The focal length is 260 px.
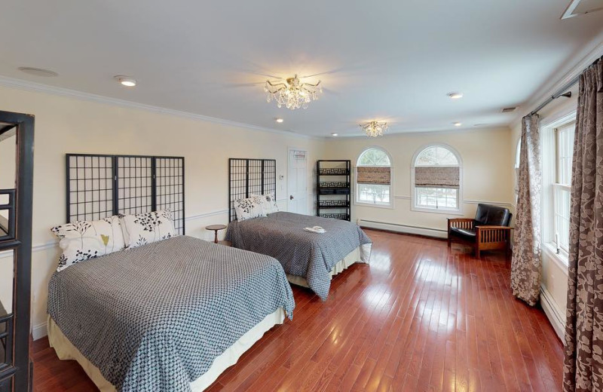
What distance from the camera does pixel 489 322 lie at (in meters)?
2.77

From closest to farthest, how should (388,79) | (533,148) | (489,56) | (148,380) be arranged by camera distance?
(148,380), (489,56), (388,79), (533,148)

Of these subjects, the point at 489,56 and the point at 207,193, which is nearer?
the point at 489,56

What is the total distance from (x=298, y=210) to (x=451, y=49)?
16.5 feet

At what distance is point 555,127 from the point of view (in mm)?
2975

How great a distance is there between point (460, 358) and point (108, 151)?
4187 millimetres

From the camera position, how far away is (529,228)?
10.2ft

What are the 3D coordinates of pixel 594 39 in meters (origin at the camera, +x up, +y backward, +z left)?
(1.01, -1.69, -1.89)

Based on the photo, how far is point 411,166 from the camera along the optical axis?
6.25 metres

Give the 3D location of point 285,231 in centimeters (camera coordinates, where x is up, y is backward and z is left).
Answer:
(-52, -382, 24)

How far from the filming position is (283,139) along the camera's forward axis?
19.3 feet

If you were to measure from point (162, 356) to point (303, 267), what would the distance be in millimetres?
2041

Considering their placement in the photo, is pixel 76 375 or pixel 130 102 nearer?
pixel 76 375

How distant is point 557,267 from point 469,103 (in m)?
2.08

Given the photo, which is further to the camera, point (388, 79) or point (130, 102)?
point (130, 102)

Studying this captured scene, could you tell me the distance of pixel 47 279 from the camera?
8.75ft

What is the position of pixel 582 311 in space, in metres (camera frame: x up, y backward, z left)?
(-0.71, -1.60, -1.72)

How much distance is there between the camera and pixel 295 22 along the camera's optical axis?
1.50m

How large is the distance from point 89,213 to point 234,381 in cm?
241

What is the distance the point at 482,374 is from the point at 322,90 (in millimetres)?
2886

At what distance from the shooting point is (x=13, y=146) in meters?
2.53

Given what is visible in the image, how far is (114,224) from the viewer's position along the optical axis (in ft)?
9.46

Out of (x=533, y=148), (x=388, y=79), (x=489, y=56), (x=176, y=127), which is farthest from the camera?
(x=176, y=127)
